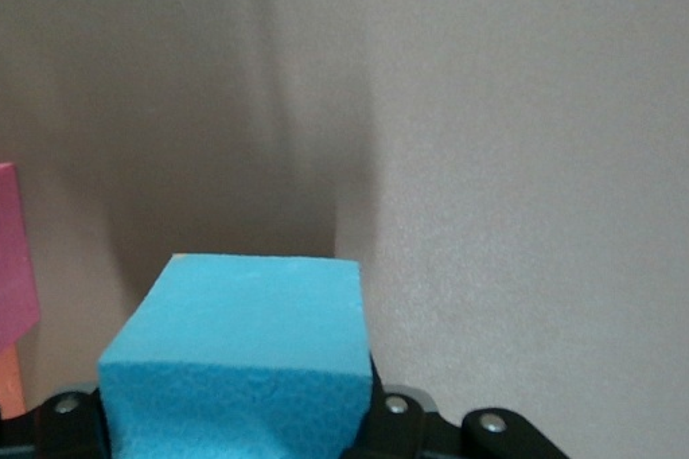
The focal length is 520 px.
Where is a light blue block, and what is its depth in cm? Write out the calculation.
Position in the image: (234, 378)
Edges: (100, 374), (370, 374)
Apparent size = 370 − 100 = 270 px
Physical size ≈ 5.7 cm
Distance = focal length × physical size ÷ apparent size = 520 × 5.7 ÷ 270 = 11.0 cm
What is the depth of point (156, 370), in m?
0.11
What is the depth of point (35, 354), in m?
0.20
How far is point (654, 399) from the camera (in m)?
0.19
